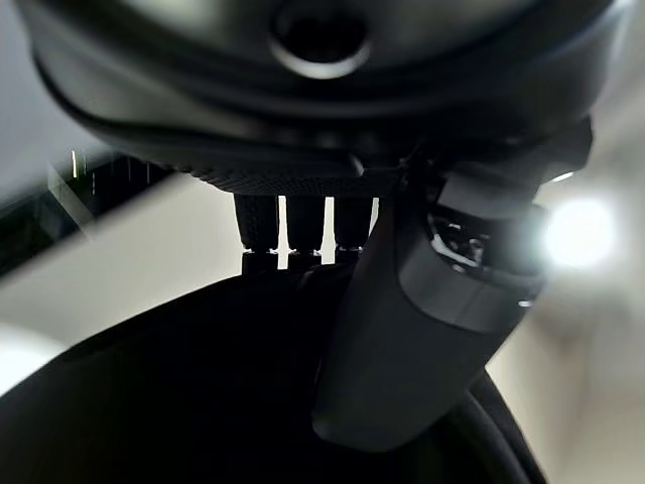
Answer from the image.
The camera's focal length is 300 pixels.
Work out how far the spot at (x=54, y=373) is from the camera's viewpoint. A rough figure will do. approximately 9 cm
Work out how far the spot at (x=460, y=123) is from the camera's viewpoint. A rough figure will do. approximately 5 cm
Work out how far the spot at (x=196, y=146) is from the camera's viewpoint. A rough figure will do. approximately 6 cm
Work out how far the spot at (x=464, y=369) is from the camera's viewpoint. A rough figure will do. approximately 7 cm
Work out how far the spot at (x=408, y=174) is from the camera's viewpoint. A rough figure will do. approximately 6 cm
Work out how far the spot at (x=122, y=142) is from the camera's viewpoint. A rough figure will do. approximately 6 cm
